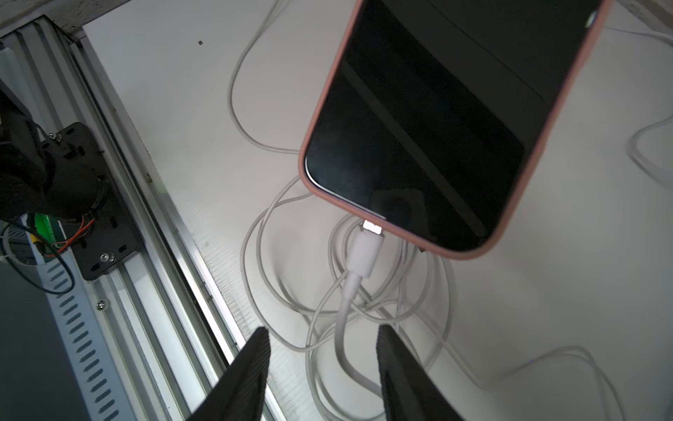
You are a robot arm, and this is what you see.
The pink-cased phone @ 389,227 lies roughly 0.051 m from the fingertips.
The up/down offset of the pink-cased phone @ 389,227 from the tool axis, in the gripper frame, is 0.033 m up.
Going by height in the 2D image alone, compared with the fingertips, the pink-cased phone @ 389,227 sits higher.
